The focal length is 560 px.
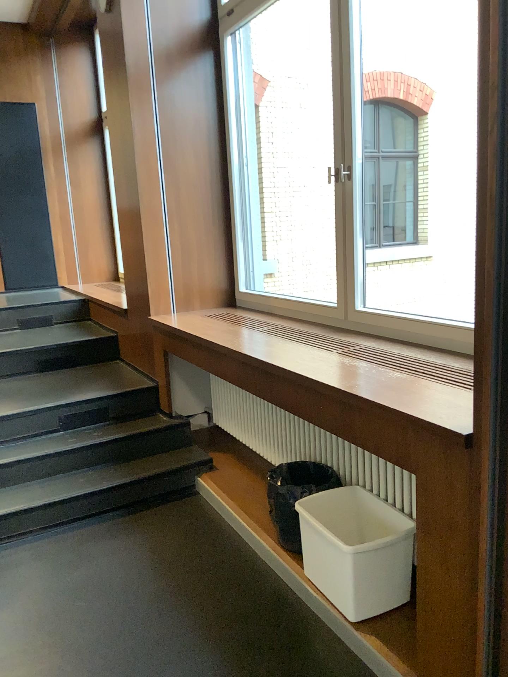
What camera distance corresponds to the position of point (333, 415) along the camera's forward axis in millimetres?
1938

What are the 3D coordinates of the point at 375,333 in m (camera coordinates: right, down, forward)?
(0.57, 0.01, 2.63)

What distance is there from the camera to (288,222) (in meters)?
4.11

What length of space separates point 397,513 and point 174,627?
3.17 ft

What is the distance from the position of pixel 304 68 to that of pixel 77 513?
10.2ft

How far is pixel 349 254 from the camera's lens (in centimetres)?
283

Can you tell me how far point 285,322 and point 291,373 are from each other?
105 centimetres

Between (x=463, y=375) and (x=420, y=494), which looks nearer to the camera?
(x=420, y=494)

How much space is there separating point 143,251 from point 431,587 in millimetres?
2793

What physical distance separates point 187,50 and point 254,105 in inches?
21.6

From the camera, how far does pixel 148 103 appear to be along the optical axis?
354 centimetres

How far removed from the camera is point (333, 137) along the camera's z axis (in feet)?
8.77

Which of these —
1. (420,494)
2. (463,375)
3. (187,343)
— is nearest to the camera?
(420,494)

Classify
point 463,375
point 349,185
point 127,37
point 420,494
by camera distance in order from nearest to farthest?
1. point 420,494
2. point 463,375
3. point 349,185
4. point 127,37

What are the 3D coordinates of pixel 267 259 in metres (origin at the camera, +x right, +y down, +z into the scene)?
(0.11, -0.53, 4.18)

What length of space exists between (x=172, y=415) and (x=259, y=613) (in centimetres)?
189

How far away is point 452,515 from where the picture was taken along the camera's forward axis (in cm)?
149

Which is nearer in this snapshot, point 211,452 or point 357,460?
point 357,460

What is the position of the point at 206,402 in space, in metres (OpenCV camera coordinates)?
(-0.31, 0.48, 3.81)

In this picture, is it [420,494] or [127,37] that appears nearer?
[420,494]

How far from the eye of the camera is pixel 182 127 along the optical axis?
3.69m

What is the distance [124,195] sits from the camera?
369 centimetres

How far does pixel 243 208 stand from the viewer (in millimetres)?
3893
